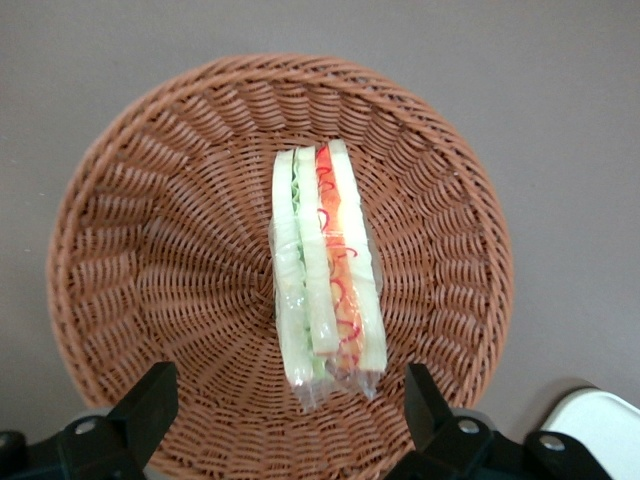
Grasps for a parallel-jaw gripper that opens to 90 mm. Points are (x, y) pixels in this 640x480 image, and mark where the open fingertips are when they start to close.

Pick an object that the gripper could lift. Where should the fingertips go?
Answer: [[249, 310], [403, 282]]

